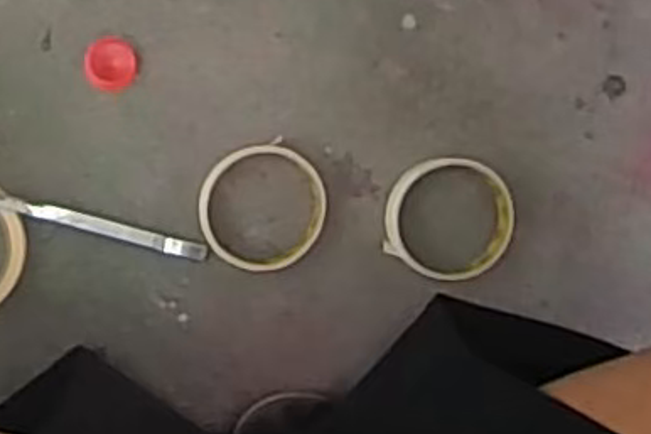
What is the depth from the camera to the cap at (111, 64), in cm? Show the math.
Opposite edges: (83, 64), (139, 64)
Physical size across the line of sight: about 3.8 cm
Size in the image = 139 - 83 = 56 px
Focal length: about 1000 px
Depth = focal length * physical size / size in the image = 1000 * 3.8 / 56 = 67.9 cm
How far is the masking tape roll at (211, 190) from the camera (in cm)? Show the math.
Opposite edges: (197, 207), (328, 207)
Physical size across the line of sight: about 9.0 cm
Size in the image = 328 - 197 = 131 px
Depth = focal length * physical size / size in the image = 1000 * 9.0 / 131 = 68.7 cm
